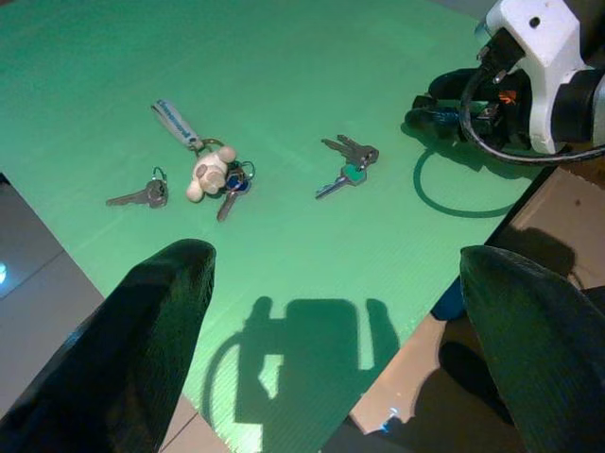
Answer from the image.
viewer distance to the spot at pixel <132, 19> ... 45.2 cm
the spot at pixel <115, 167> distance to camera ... 34.3 cm
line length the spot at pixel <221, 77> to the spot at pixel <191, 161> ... 11.2 cm
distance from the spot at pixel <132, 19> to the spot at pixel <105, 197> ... 26.0 cm
